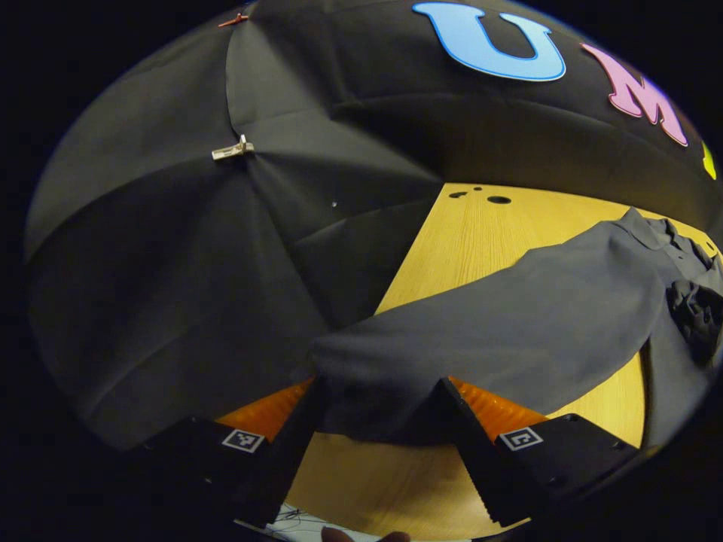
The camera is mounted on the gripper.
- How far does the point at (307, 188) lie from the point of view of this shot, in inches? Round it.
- roughly 21 in
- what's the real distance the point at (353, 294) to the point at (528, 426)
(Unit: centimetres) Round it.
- roughly 60 cm
